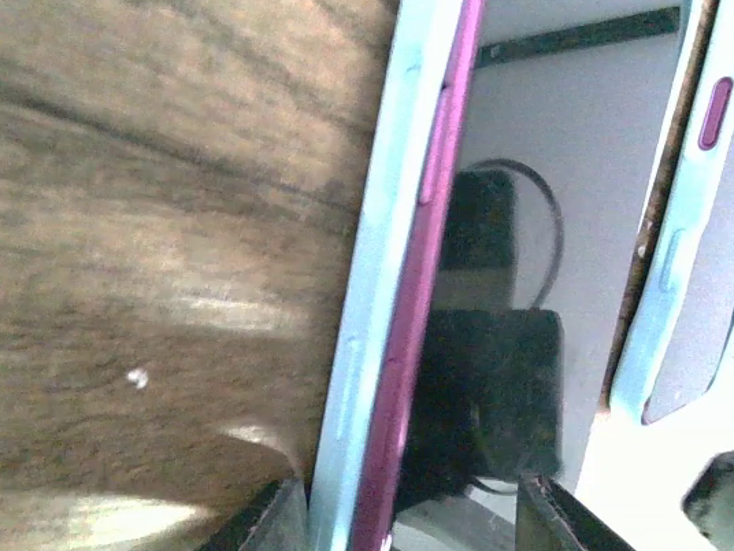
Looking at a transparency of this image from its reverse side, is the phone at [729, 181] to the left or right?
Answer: left
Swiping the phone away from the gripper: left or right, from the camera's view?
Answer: right
